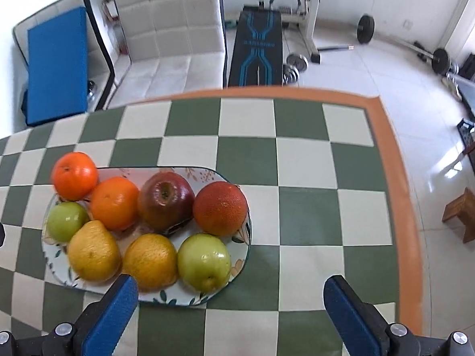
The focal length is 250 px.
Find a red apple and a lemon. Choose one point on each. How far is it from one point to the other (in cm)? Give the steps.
Red apple: at (165, 199), depth ~ 24.0 cm
Lemon: at (94, 254), depth ~ 22.2 cm
Offset in the image plane ~ 9.2 cm
Depth offset = 24.0 - 22.2 = 1.8 cm
Total distance = sqrt(offset in the image plane**2 + depth offset**2) = sqrt(9.2**2 + 1.8**2) = 9.4 cm
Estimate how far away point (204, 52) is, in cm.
84.3
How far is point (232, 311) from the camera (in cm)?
25.9
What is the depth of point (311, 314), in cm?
25.3
